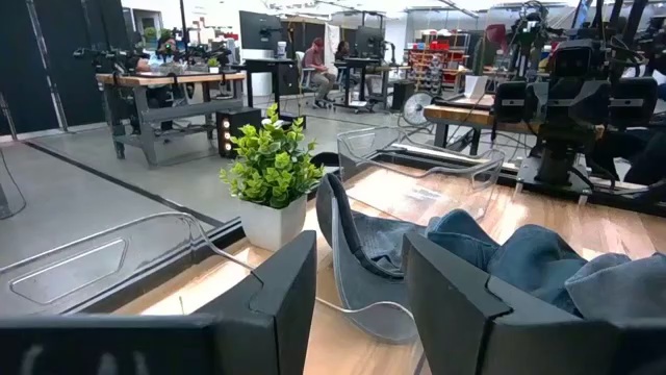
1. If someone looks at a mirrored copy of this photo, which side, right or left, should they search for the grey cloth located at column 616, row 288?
left
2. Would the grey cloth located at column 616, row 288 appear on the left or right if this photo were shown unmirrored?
right
